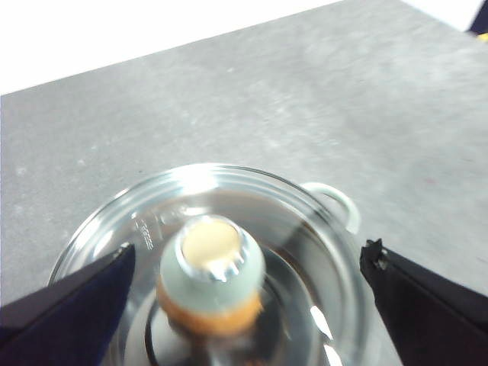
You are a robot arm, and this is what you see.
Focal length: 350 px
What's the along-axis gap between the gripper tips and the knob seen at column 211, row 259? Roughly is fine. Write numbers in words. seven centimetres
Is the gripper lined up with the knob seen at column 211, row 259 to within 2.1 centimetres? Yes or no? no
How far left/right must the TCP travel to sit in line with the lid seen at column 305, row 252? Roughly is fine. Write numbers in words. right five centimetres
